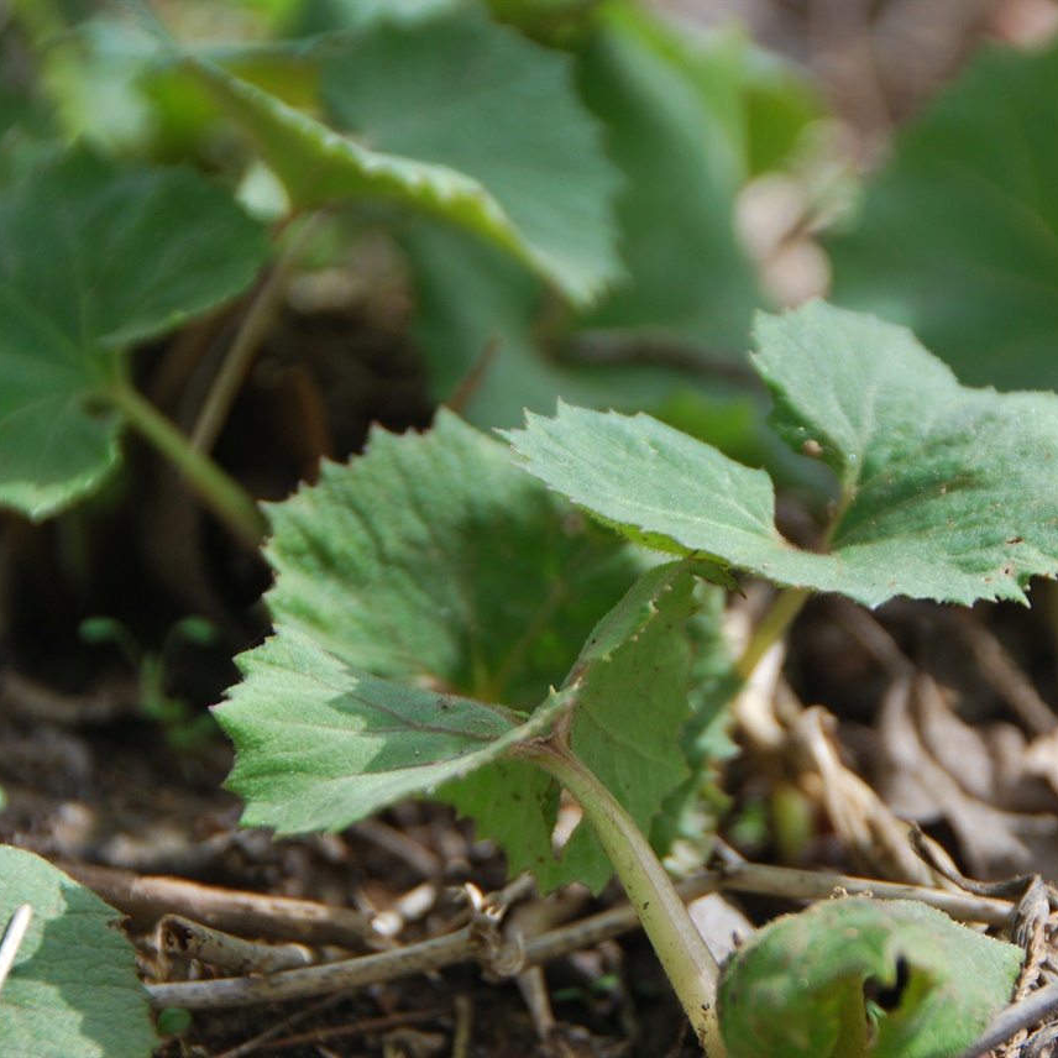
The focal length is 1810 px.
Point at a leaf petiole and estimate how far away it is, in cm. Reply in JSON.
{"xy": [192, 467], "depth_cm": 21.1}
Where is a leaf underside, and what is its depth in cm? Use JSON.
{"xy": [457, 643], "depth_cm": 18.5}
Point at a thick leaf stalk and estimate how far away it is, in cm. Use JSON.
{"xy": [644, 891], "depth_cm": 16.1}
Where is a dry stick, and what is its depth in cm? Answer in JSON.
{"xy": [398, 963], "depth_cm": 17.4}
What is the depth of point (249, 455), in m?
0.25
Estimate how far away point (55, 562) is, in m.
0.23
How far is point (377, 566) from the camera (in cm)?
18.3
